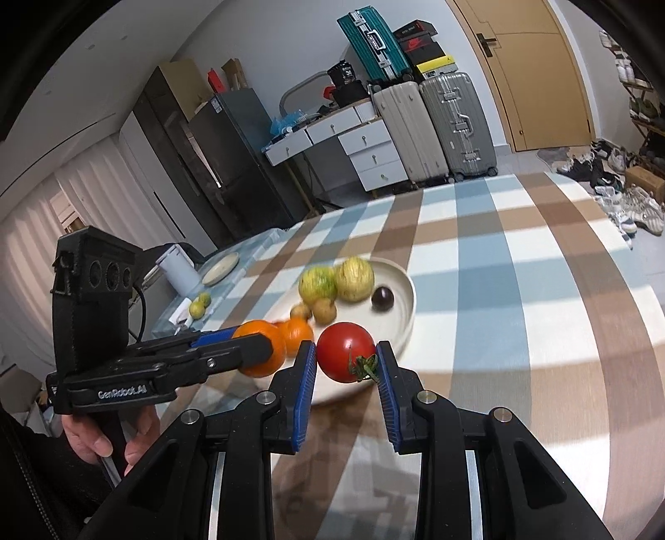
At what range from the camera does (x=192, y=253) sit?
168.9 centimetres

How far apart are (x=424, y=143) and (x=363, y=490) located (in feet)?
5.793

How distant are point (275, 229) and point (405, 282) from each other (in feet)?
3.134

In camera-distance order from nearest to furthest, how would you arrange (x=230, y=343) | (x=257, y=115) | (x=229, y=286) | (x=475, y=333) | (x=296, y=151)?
(x=230, y=343)
(x=475, y=333)
(x=229, y=286)
(x=296, y=151)
(x=257, y=115)

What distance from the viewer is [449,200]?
408 mm

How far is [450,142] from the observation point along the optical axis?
1350 millimetres

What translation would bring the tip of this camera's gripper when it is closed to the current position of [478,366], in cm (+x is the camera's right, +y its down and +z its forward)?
(10.6, 2.6, 4.8)

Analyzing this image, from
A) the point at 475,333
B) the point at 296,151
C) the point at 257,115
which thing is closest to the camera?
the point at 475,333

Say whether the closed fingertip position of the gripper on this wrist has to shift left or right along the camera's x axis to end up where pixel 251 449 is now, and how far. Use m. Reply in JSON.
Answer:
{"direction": "left", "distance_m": 0.026}

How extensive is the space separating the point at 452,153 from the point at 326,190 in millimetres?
1305

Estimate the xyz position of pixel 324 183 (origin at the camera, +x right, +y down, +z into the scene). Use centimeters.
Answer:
(-19.0, -100.6, 231.0)

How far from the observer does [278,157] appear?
178.3cm

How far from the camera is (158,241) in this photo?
2.800 meters

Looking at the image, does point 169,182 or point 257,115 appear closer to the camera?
point 257,115

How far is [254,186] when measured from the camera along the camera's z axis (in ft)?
6.676

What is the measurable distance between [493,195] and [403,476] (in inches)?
16.40

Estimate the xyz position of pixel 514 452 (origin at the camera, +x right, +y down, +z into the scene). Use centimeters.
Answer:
(4.5, 4.3, 4.5)

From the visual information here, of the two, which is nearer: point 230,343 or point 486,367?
point 230,343

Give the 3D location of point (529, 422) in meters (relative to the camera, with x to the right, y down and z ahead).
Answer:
(0.127, 0.092, 0.122)

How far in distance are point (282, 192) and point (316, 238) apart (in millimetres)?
1767

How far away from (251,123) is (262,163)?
0.419 metres

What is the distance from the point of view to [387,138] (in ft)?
4.879

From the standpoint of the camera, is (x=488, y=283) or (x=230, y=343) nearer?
(x=230, y=343)

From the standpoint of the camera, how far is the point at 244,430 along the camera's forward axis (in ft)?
0.200

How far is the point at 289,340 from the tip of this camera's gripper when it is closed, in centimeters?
14.3

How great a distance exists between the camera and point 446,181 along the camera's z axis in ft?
5.084

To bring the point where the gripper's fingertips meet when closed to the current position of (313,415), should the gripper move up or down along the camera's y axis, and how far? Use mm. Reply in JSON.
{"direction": "down", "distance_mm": 80}
